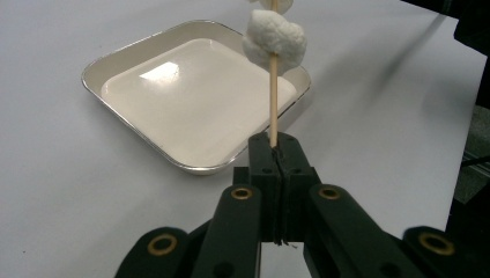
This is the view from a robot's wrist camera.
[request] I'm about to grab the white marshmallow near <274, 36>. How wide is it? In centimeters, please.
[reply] 2.9 cm
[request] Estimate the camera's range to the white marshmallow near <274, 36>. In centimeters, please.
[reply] 11.2 cm
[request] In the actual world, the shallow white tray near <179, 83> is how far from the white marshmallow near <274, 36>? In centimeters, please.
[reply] 13.4 cm
